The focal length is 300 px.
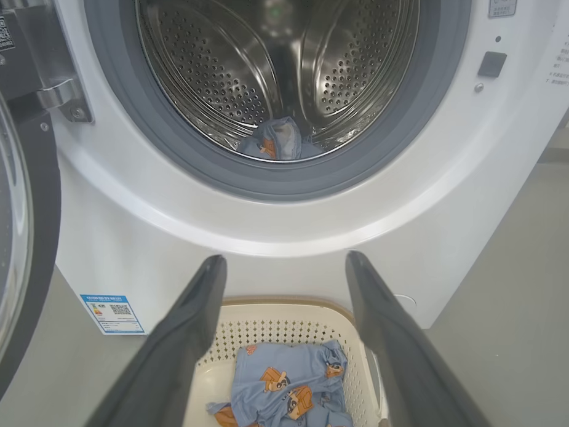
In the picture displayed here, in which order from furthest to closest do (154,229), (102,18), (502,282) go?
(502,282), (154,229), (102,18)

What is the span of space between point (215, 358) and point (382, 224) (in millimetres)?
339

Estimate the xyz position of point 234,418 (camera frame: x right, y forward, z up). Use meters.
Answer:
(-0.067, 0.408, -0.276)

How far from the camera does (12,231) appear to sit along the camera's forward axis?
0.167 meters

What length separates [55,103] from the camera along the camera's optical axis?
0.254m

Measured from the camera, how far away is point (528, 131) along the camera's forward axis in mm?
298

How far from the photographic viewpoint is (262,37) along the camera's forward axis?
0.511 meters

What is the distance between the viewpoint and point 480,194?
0.347 m

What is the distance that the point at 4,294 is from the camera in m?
0.169

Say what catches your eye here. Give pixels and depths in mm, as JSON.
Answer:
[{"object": "clothes", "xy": [288, 387], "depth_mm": 424}]

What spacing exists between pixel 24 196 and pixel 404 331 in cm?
19.2

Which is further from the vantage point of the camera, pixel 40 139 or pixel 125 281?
pixel 125 281

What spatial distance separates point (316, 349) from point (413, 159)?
313 millimetres

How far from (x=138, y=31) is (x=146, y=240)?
226mm

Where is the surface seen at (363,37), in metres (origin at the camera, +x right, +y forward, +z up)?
(0.136, 0.513, 0.308)

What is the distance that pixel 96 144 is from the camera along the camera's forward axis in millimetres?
311

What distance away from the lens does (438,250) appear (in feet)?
1.328

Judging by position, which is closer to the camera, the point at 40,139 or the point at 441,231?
the point at 40,139
